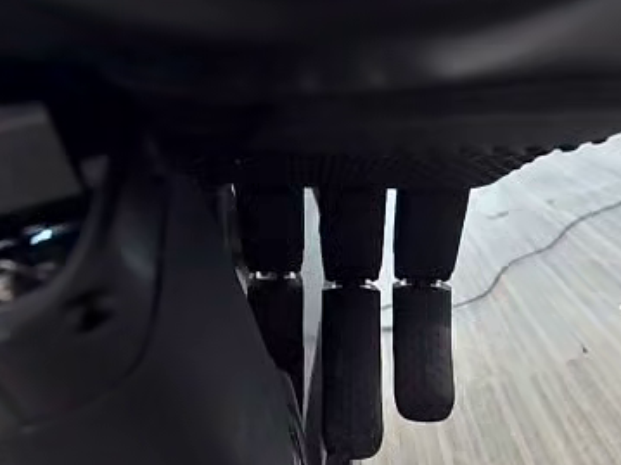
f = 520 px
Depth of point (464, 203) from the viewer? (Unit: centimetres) It's about 12.5 cm away.
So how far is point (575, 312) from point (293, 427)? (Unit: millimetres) Roughly 892 mm in a straight line.
